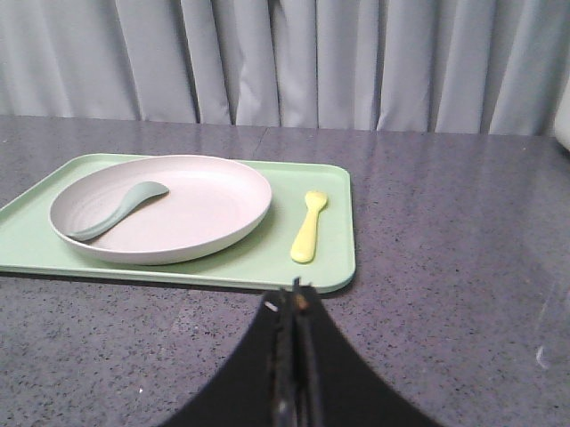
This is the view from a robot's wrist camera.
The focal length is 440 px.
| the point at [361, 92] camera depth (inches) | 28.9 |
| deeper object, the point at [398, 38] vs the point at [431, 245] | point at [398, 38] |
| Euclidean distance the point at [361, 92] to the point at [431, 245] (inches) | 14.8 |
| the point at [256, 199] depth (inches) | 19.3 |
